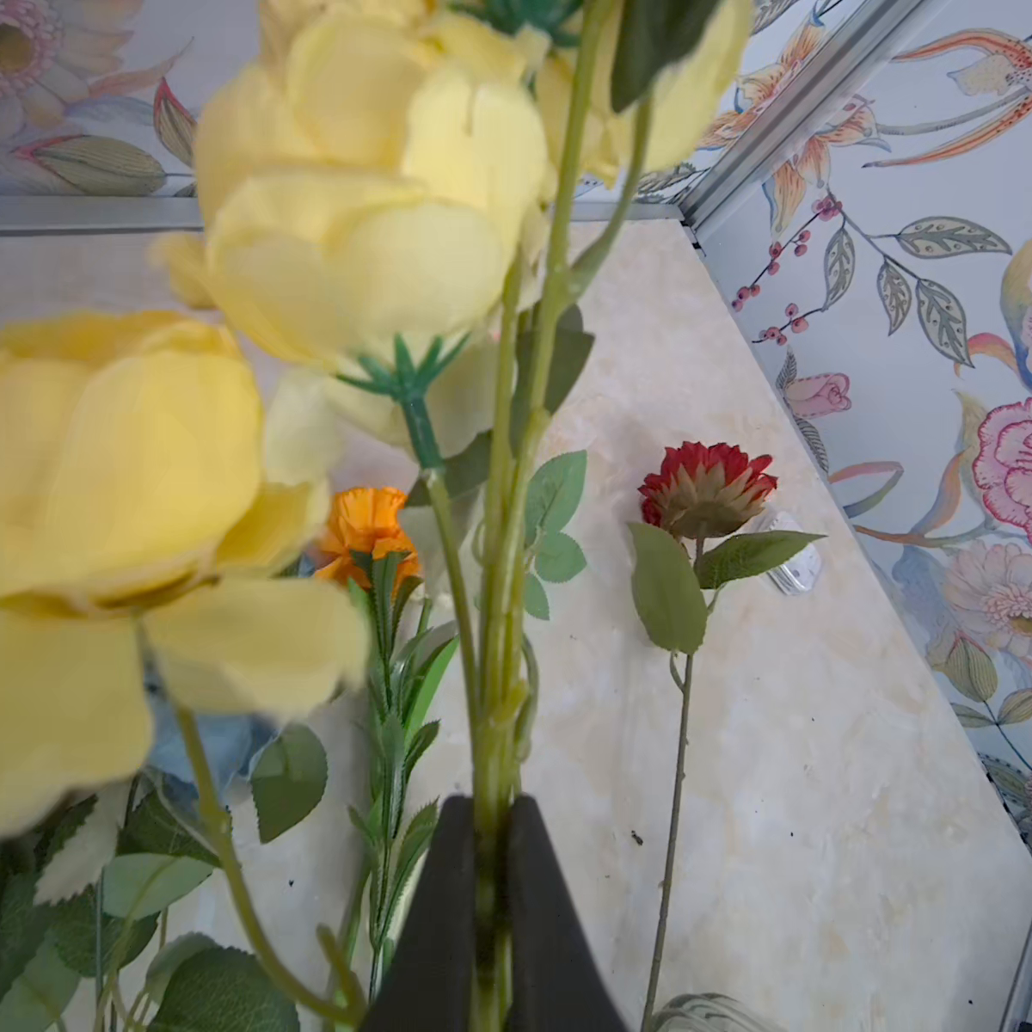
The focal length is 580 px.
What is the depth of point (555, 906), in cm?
7.0
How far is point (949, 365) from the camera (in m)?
0.565
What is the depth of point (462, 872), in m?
0.076
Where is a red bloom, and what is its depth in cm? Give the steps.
Location: (703, 496)
Endpoints: (640, 490), (772, 490)
Span in the image = 772 - 640 = 132 px
Physical span ≈ 8.9 cm
Distance from the camera = focal length * physical span / span in the image = 580 * 8.9 / 132 = 39.1 cm
